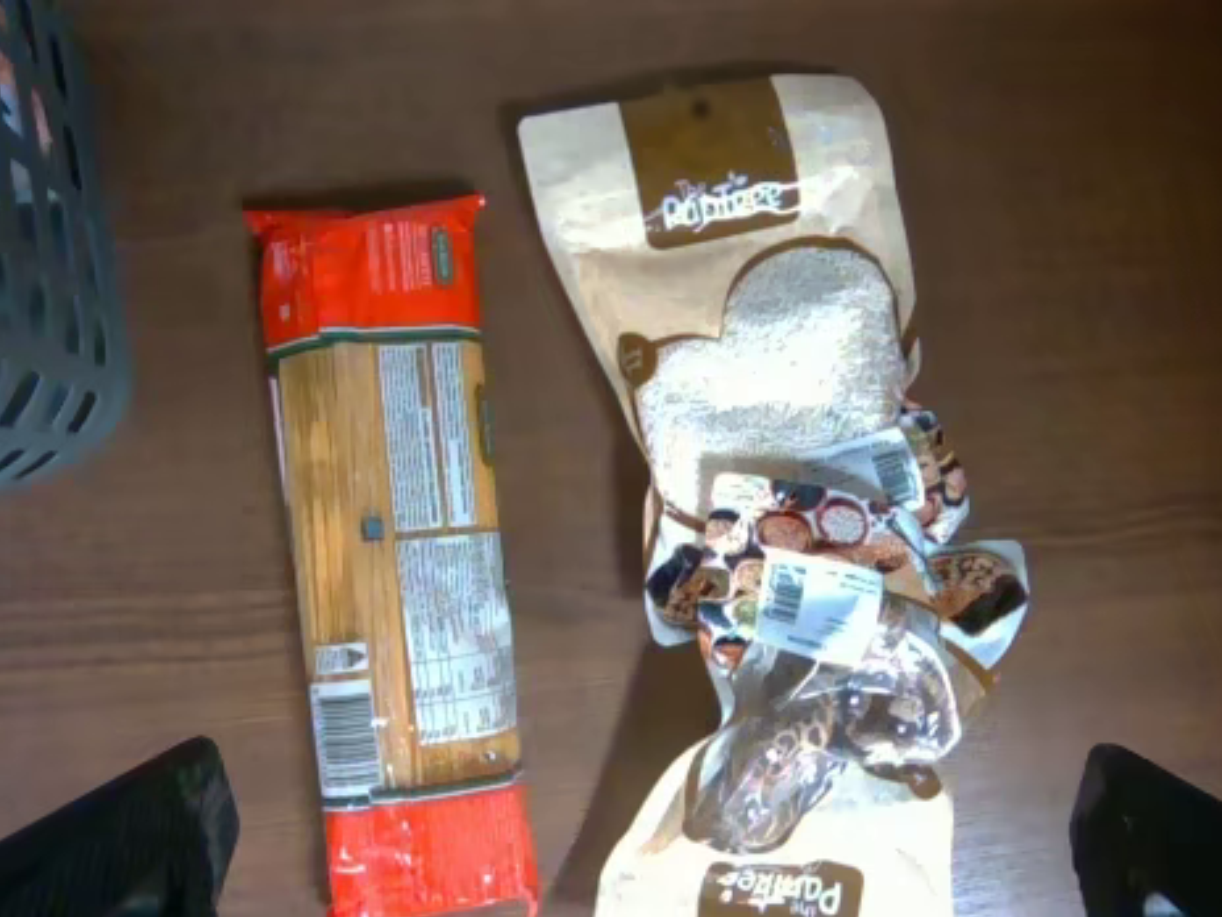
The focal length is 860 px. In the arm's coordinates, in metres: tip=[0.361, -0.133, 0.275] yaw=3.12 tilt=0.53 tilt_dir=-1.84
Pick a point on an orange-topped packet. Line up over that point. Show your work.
Orange-topped packet: at (367, 275)
Where the gripper would land: (567, 603)
Gap right in the image ≈ -0.083 m
Gap up in the image ≈ 0.132 m
Image right, in the arm's axes = (cos(yaw), sin(yaw)) = (cos(3.12), sin(3.12)) = (-1.000, 0.022)
Image up, in the arm's axes = (-sin(yaw), cos(yaw)) = (-0.022, -1.000)
Move = gap right × image right + gap up × image up = -0.083 × (-1.000, 0.022) + 0.132 × (-0.022, -1.000) = (0.080, -0.134) m
Goal = tip + move = (0.361, -0.133) + (0.080, -0.134) = (0.441, -0.267) m
Distance to move = √(0.080² + (-0.134)²) = 0.156 m
Already lined up (within 0.02 m)? 0.156 ≥ 0.02, so no
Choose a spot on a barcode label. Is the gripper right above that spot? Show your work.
Barcode label: at (343, 710)
Where the gripper would land: (567, 603)
Gap right in the image ≈ -0.087 m
Gap up in the image ≈ -0.039 m
Image right, in the arm's axes = (cos(yaw), sin(yaw)) = (cos(3.12), sin(3.12)) = (-1.000, 0.022)
Image up, in the arm's axes = (-sin(yaw), cos(yaw)) = (-0.022, -1.000)
Move = gap right × image right + gap up × image up = -0.087 × (-1.000, 0.022) + (-0.039) × (-0.022, -1.000) = (0.088, 0.037) m
Goal = tip + move = (0.361, -0.133) + (0.088, 0.037) = (0.449, -0.096) m
Distance to move = √(0.088² + 0.037²) = 0.095 m
Lined up (within 0.02 m)? 0.095 ≥ 0.02, so no
